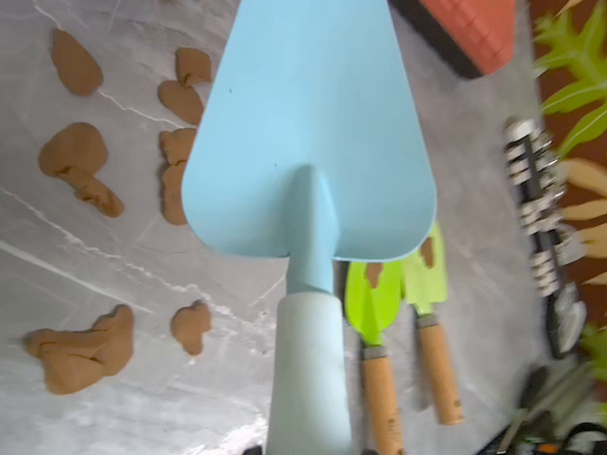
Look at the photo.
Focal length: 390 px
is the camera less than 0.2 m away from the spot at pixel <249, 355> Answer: no
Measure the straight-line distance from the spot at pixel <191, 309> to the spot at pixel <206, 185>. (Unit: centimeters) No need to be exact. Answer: 12 cm
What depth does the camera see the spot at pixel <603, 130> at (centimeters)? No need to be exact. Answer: 63 cm
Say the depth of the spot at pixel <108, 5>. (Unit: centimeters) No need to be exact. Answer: 22 cm
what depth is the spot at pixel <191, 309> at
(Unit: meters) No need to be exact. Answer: 0.22 m
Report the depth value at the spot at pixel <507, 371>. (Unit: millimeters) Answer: 458 mm
